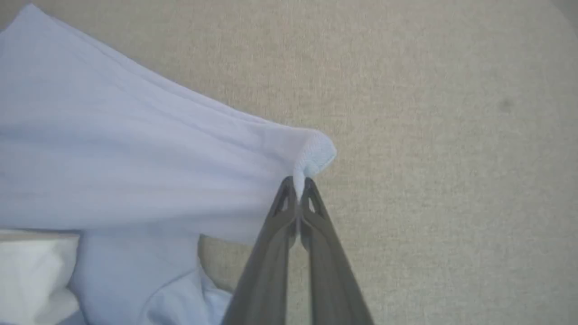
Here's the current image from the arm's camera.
How far back from the lens is point [70, 156]?
1. 0.357 metres
2. 1.379 metres
3. 0.182 metres
4. 0.702 metres
3.
Please report the distance between the lens and point [223, 56].
1. 0.114 metres
2. 0.204 metres
3. 0.063 metres
4. 0.367 metres
2.
Point [459, 225] is less than 0.31 metres from camera, true?
1. Yes
2. No
1.
Is point [540, 48] more distant from the camera than 0.4 metres?
1. No
2. Yes
1.
Which is nearer to us in this shot, point [406, 52] or point [78, 225]?
1. point [78, 225]
2. point [406, 52]
1.
Tell me how far into the scene point [231, 49] sits, measured from the camera.
1. 0.133 metres
2. 0.206 metres
3. 0.086 metres
4. 0.056 metres
2.
what is distance between point [78, 225] and point [459, 225]
1. 1.024 metres
2. 1.857 metres
3. 0.565 metres
4. 0.312 metres
4.
